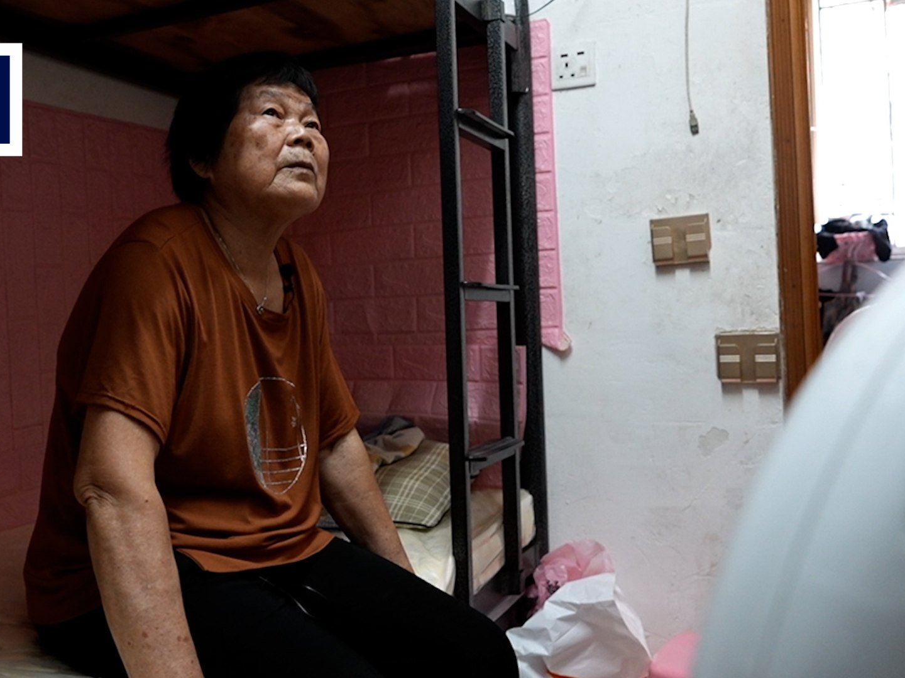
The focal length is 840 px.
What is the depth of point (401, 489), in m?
2.113
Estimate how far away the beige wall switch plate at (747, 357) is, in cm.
206.2
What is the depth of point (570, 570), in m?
2.215
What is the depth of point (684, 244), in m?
2.129
